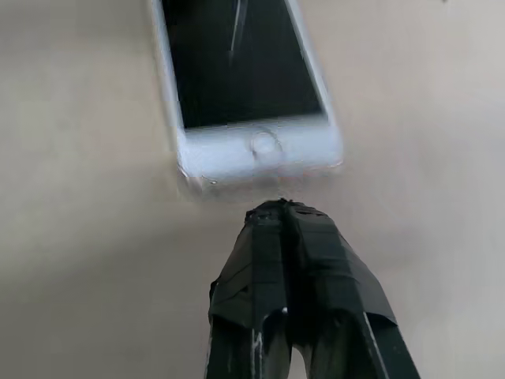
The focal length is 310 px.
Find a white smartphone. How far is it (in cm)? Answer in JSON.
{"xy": [251, 118], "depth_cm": 11.9}
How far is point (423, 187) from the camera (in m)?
0.134
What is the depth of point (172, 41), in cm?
12.2
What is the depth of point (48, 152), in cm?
10.7
